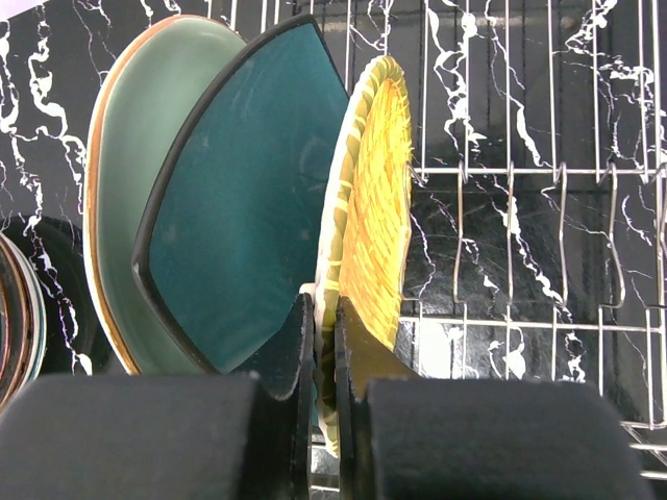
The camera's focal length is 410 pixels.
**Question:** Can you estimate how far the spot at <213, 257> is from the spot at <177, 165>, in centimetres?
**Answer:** 3.7 centimetres

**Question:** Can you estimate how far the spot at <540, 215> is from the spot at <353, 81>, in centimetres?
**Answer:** 18.4 centimetres

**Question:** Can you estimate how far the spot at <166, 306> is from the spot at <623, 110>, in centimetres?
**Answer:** 35.2 centimetres

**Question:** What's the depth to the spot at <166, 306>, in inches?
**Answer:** 5.3 inches

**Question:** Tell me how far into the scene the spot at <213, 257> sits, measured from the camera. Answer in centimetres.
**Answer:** 15.5 centimetres

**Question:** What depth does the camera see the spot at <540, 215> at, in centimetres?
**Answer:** 31.0 centimetres

